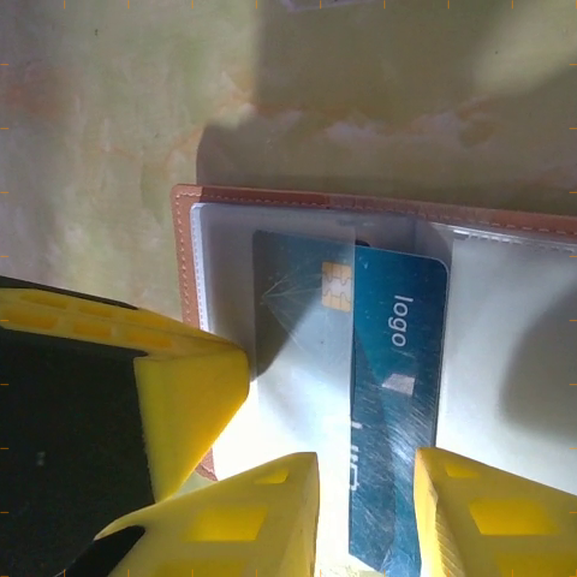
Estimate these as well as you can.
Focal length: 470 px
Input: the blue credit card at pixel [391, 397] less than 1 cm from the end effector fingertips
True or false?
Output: False.
